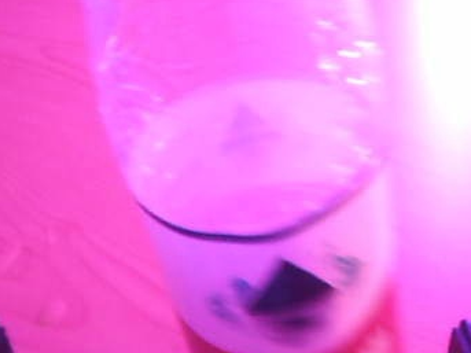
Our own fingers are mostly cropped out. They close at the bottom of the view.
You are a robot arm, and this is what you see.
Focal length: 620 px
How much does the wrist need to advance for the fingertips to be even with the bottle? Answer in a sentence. Moving straight along its axis, the tool tip reaches the level of the bottle after 0.048 m.
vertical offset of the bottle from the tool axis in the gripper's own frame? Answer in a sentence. In the tool frame, the up-or-down offset from the tool line to the bottle is 0.026 m up.
